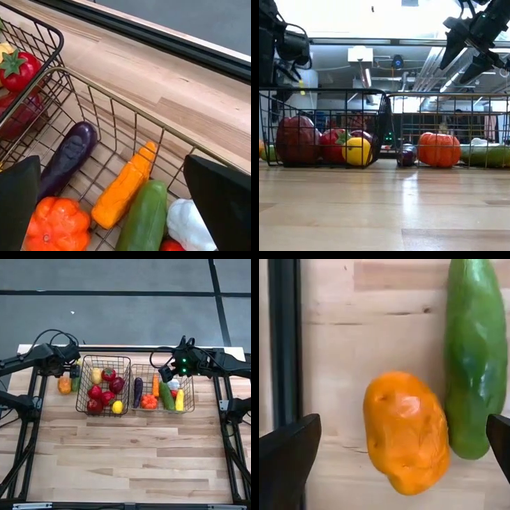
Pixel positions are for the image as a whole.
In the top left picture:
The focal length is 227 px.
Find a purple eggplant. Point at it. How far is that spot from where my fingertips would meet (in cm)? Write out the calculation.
Where the fingertips would meet: pixel (116, 165), depth ≈ 10.9 cm
Purple eggplant: pixel (73, 155), depth ≈ 30.5 cm
Forward = object depth - fingertip depth = 30.5 - 10.9 = 19.6 cm
Right of the fingertips ≈ -3.8 cm
Down from the fingertips ≈ 2.0 cm
Straight-line distance = √(forward² + right² + down²) = √(19.6² + (-3.8)² + 2.0²) = 20.1 cm
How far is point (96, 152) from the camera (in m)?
0.334
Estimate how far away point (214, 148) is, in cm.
29.6
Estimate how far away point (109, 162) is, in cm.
32.6
